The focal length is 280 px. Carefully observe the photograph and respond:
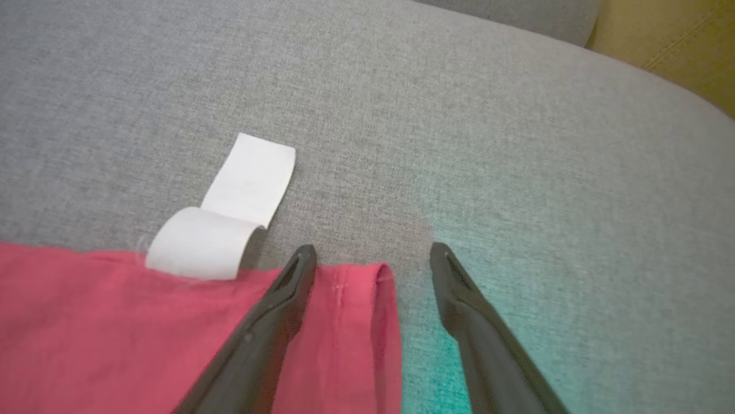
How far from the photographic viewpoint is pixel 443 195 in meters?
0.116

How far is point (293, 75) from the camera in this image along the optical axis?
0.126 m

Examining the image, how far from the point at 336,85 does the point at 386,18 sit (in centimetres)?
6.1

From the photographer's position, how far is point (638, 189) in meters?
0.135

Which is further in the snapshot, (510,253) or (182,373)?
(510,253)

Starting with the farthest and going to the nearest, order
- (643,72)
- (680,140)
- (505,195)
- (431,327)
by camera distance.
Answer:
(643,72) > (680,140) > (505,195) > (431,327)

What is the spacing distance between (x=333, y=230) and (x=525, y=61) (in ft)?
0.488

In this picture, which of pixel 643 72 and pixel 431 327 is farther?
pixel 643 72

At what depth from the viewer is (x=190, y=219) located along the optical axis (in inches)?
3.56

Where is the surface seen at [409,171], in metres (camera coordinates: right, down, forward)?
(0.017, -0.024, 0.117)

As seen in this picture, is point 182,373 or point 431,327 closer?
point 182,373

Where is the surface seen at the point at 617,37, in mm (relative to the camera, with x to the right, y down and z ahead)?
(253, -194, 270)

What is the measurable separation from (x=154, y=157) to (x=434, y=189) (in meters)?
0.109

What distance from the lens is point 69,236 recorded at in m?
0.092

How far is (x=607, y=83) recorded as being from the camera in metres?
0.163

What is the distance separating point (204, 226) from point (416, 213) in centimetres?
7.5

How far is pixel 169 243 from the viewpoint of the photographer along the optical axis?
85mm

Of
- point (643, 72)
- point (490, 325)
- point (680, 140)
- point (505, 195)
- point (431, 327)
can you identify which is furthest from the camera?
point (643, 72)

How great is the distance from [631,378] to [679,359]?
1.14 inches

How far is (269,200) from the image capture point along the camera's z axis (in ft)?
0.341

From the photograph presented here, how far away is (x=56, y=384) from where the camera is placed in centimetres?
7.1

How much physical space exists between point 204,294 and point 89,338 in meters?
0.032

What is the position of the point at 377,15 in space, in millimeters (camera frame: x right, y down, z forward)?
(5, -117, 152)
